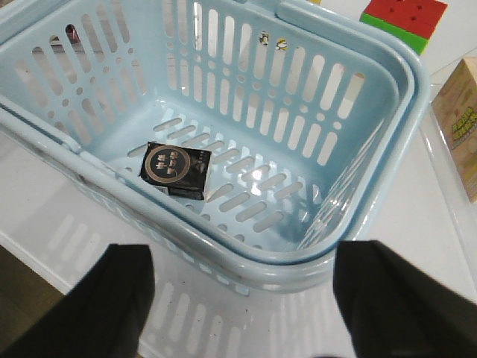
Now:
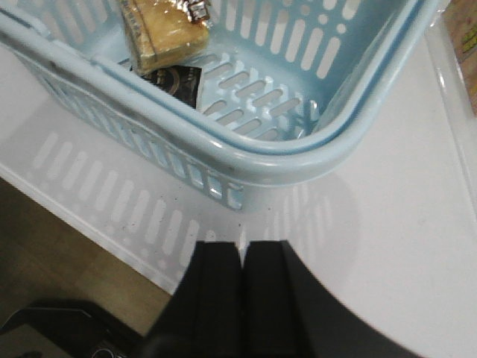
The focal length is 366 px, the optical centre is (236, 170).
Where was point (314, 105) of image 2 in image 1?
[317, 189]
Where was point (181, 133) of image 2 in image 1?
[193, 242]
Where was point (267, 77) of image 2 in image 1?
[271, 162]
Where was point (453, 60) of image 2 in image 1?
[446, 146]
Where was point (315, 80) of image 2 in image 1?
[316, 167]
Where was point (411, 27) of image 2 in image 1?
[398, 142]
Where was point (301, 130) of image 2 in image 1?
[305, 213]
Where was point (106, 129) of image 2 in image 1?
[121, 214]
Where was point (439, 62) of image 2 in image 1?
[432, 147]
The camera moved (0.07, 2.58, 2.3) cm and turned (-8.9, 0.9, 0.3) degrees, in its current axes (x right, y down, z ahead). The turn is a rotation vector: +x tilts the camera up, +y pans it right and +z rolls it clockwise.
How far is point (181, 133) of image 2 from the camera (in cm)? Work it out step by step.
In image 1: (193, 242)
Lens distortion: small
With the camera's turn undone = (193, 242) rotated by (8.9, -0.9, -0.3) degrees = (188, 185)
Shift in y = 185 - 133 = 52 px
Pixels from centre = 185 - 170 = 15 px
Depth = (focal length * move down - pixels from centre * move ahead) / shift = (366 * 2.58 - 15 * 2.3) / 52 = (944.28 - 34.5) / 52 = 909.78 / 52 = 17.5 cm
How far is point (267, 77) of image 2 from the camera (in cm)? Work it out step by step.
In image 1: (271, 162)
Lens distortion: small
With the camera's turn undone = (271, 162) rotated by (8.9, -0.9, -0.3) degrees = (266, 104)
Shift in y = 104 - 77 = 27 px
Pixels from centre = 104 - 170 = -66 px
Depth = (focal length * move down - pixels from centre * move ahead) / shift = (366 * 2.58 - (-66) * 2.3) / 27 = (944.28 - (-151.8)) / 27 = 1096.08 / 27 = 40.6 cm
